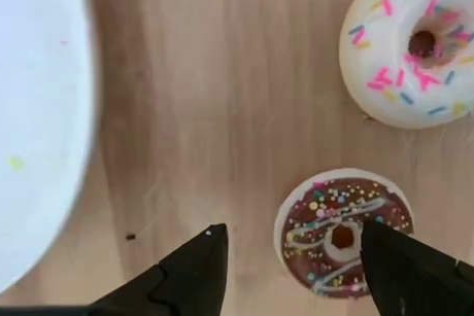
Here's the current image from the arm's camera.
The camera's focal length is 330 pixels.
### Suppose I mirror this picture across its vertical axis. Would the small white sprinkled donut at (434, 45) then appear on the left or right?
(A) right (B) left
(B)

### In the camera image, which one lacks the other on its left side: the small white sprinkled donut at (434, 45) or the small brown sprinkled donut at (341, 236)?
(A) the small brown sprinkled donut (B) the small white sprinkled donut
(A)

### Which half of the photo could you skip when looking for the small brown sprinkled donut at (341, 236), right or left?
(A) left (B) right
(A)

